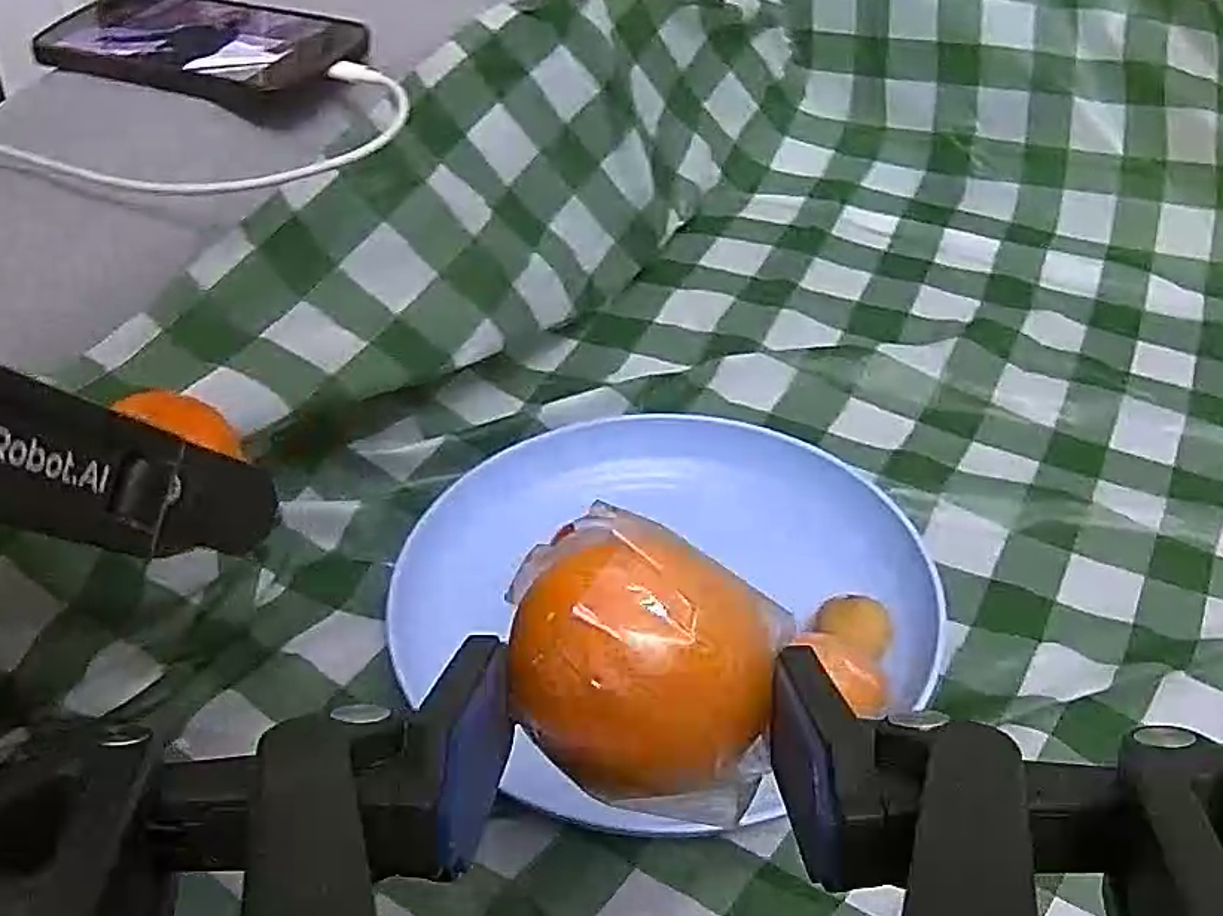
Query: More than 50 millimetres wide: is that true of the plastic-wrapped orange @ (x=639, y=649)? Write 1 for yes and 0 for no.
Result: 0
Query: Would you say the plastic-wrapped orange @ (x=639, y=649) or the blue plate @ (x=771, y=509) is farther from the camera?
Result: The blue plate
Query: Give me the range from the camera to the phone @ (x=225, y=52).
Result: ~446 millimetres
